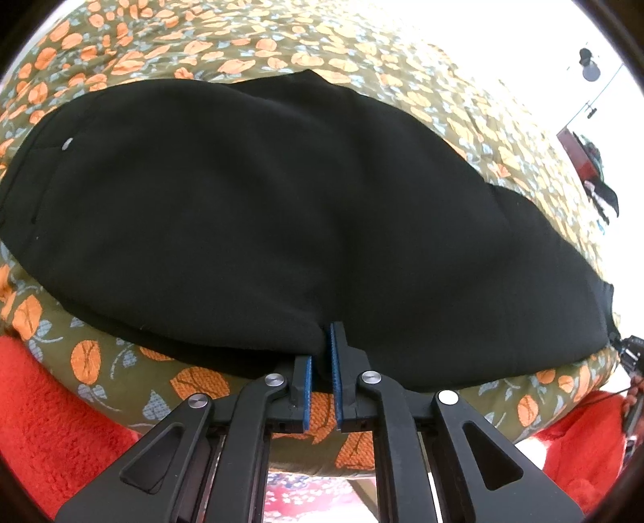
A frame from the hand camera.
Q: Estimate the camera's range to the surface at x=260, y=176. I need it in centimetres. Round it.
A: It's 13 cm away.
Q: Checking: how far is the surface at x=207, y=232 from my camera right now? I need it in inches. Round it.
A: 5 in from the camera.
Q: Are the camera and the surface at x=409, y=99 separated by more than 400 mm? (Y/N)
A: N
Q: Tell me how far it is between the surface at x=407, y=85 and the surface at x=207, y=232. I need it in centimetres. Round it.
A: It comes to 36 cm.
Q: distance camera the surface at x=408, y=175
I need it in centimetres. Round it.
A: About 15 cm.
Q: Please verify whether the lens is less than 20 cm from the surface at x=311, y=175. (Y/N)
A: Y
